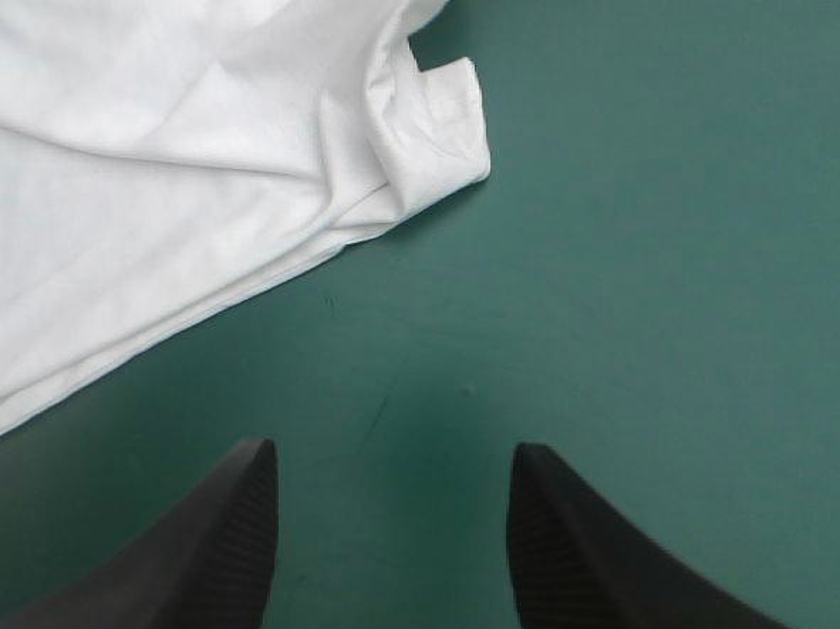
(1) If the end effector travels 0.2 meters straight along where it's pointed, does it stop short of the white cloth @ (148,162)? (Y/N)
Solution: Y.
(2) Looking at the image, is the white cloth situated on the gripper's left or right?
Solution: left
